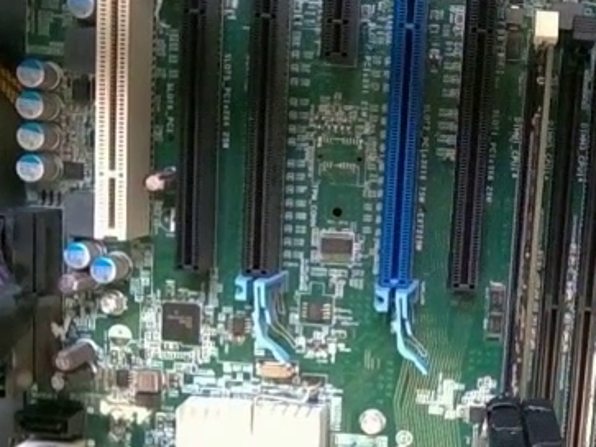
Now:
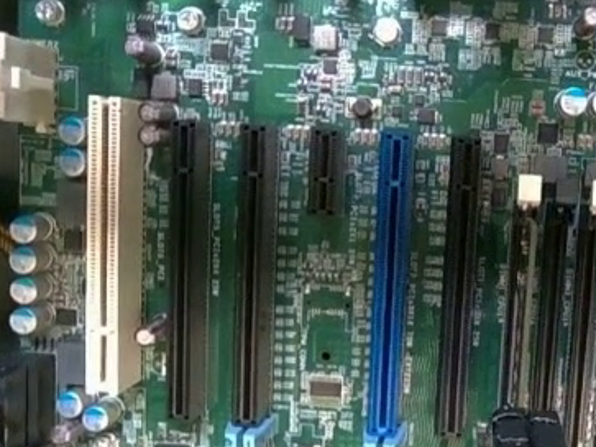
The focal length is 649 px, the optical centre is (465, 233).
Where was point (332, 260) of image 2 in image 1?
[344, 112]
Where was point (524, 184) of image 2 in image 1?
[541, 19]
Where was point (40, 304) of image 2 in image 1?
[47, 153]
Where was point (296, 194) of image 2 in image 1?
[308, 44]
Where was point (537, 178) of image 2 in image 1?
[554, 14]
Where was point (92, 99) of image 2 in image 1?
out of view
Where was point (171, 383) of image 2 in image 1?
[180, 234]
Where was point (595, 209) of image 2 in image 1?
out of view
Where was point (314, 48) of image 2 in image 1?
out of view
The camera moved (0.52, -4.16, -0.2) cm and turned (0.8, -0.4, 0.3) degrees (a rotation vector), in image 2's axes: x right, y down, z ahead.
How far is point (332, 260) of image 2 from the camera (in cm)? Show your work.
In image 1: (344, 112)
Lens distortion: small
Corrected for the turn = (344, 112) rotated by (-0.8, 0.4, -0.3) degrees = (348, 122)
Shift in y = 122 - 260 = -138 px
Pixels from centre = 122 - 233 = -111 px
Depth = (focal length * move down - pixels from centre * move ahead) / shift = (649 * (-4.16) - (-111) * (-0.2)) / (-138) = (-2699.84 - 22.2) / (-138) = -2722.04 / (-138) = 19.7 cm
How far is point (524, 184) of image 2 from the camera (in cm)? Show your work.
In image 1: (541, 19)
Lens distortion: small
Corrected for the turn = (541, 19) rotated by (-0.8, 0.4, -0.3) degrees = (544, 28)
Shift in y = 28 - 184 = -156 px
Pixels from centre = 28 - 233 = -205 px
Depth = (focal length * move down - pixels from centre * move ahead) / shift = (649 * (-4.16) - (-205) * (-0.2)) / (-156) = (-2699.84 - 41) / (-156) = -2740.84 / (-156) = 17.6 cm
